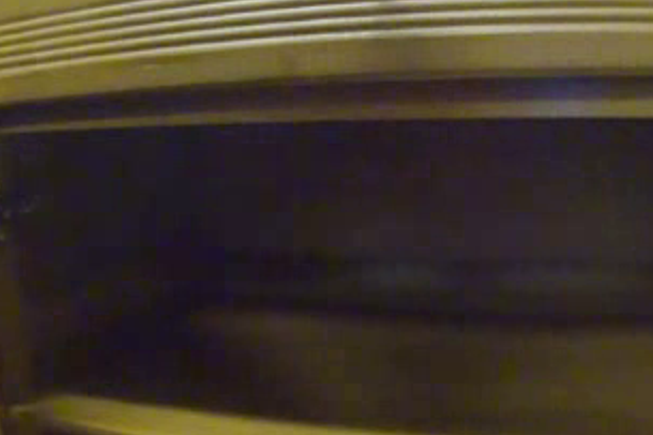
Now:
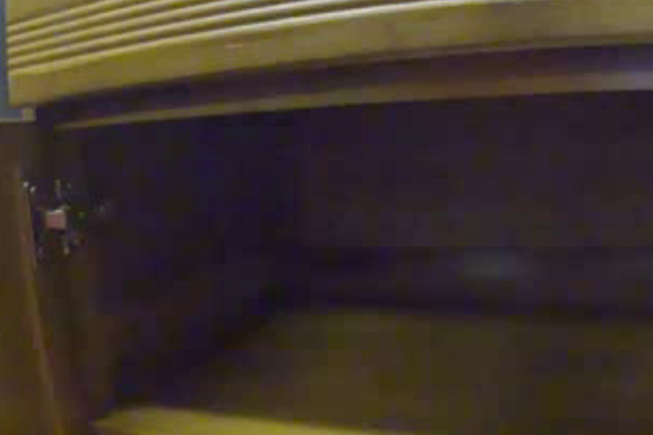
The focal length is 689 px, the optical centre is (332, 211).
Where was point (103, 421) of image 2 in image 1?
[22, 407]
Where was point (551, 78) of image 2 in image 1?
[427, 104]
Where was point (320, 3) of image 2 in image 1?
[226, 32]
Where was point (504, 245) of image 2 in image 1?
[404, 253]
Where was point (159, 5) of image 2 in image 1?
[85, 26]
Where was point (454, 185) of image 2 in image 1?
[359, 196]
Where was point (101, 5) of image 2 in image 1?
[33, 23]
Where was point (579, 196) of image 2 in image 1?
[476, 209]
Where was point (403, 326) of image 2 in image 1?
[306, 327]
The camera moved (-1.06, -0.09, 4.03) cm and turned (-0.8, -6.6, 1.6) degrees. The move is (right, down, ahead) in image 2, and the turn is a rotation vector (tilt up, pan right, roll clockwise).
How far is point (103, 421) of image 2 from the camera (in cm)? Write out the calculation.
Match in image 1: (22, 407)
Lens distortion: too large to triangulate
Depth by eye ≈ 41.4 cm
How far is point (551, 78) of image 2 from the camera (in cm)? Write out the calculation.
Match in image 1: (427, 104)
Lens distortion: too large to triangulate
Depth by eye ≈ 26.0 cm
